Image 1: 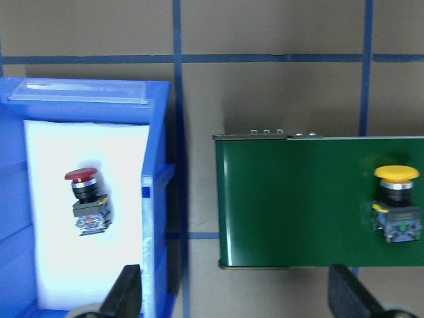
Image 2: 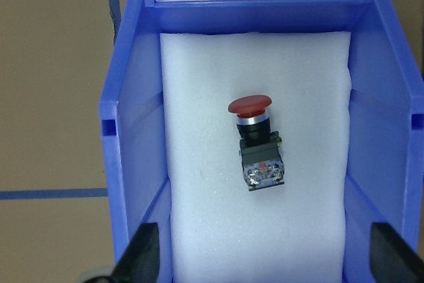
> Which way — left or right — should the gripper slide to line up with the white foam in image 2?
right
